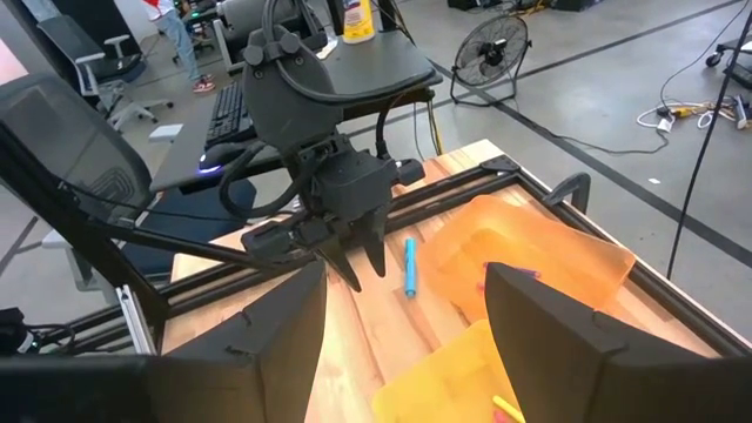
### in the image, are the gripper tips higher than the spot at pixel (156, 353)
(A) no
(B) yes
B

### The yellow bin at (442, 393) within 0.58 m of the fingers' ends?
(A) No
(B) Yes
B

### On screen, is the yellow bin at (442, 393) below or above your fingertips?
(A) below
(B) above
A

